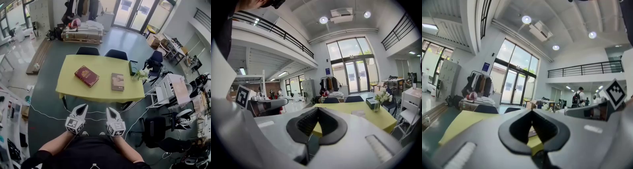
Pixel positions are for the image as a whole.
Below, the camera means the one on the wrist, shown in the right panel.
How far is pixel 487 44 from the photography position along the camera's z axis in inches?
101.54

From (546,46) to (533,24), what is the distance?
105.23 inches

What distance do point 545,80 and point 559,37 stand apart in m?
4.09

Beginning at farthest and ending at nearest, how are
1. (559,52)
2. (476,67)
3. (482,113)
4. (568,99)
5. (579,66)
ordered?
(568,99)
(559,52)
(579,66)
(476,67)
(482,113)

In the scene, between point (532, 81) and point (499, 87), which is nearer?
point (499, 87)

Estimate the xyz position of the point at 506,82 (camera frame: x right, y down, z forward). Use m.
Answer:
(-1.375, -0.093, 3.760)

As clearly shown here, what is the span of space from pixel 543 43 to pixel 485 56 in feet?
16.25

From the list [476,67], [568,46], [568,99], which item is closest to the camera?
[476,67]

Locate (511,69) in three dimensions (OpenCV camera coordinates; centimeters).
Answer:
(-112.7, -99.0, 390.6)

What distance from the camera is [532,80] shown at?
5.04 metres

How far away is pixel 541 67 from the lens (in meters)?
5.25

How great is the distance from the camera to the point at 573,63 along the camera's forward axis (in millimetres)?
3877

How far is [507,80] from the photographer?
3.82 meters

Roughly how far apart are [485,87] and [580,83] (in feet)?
19.91

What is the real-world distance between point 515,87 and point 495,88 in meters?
1.36

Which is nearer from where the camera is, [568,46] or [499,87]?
[499,87]

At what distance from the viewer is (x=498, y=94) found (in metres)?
2.99

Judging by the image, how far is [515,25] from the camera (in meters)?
3.22

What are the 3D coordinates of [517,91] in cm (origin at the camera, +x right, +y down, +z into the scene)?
(-72.2, 51.3, 422.9)

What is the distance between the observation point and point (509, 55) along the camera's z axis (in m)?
3.77

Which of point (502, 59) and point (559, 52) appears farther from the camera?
point (559, 52)

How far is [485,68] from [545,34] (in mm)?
4021

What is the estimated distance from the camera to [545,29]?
112.55 inches
